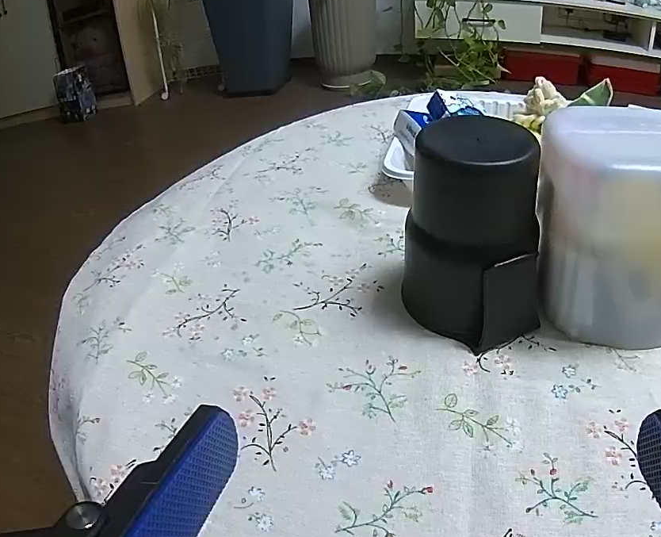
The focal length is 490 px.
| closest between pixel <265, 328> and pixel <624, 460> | Pixel <624, 460>. |
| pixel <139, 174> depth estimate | 1.66m. |
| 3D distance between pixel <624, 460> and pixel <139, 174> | 1.74m. |
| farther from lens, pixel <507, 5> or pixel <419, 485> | Pixel <507, 5>. |
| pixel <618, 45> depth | 1.64m. |
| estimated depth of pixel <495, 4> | 1.61m. |
